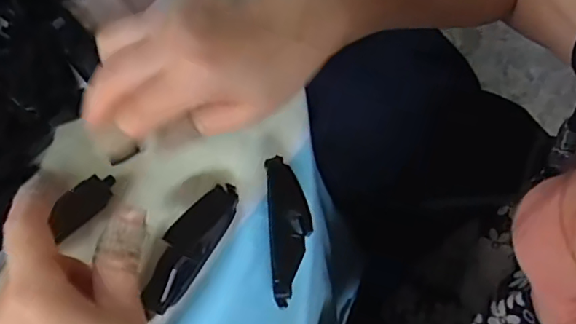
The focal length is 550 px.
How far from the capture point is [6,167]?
31.1cm

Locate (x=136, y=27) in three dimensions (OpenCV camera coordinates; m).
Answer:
(-0.076, -0.067, 0.276)

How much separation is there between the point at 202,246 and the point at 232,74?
9.5cm

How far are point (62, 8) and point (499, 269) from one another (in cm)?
36.8

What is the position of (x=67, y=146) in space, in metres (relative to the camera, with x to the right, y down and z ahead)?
(-0.131, -0.009, 0.331)

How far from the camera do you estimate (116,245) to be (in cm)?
25.7

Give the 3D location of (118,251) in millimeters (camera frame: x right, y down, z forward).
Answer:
(-78, 41, 256)

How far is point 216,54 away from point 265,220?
0.10 meters

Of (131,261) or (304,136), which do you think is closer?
(131,261)

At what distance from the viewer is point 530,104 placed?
1258 millimetres

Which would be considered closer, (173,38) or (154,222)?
(173,38)

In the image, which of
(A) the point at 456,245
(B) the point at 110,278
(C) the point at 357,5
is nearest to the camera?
(B) the point at 110,278

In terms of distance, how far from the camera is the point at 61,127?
33.3 cm

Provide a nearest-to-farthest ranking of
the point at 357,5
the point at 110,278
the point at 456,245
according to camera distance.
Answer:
the point at 110,278
the point at 357,5
the point at 456,245

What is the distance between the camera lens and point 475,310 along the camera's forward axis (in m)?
0.43

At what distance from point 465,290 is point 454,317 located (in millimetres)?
23

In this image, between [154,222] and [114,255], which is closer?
[114,255]

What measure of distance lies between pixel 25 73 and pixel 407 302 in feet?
1.08

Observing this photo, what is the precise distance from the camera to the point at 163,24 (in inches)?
10.61

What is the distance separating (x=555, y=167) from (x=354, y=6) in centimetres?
16.8

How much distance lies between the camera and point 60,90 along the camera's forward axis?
1.078 feet

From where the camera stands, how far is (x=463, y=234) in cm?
45.7

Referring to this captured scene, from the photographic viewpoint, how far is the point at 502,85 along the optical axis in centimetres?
123.8
